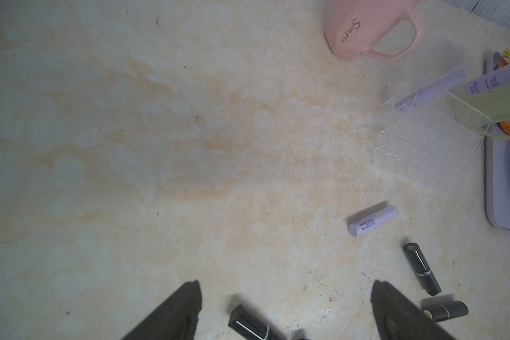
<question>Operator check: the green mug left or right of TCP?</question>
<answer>Right.</answer>
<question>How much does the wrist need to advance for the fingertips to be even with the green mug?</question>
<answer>9.9 in.</answer>
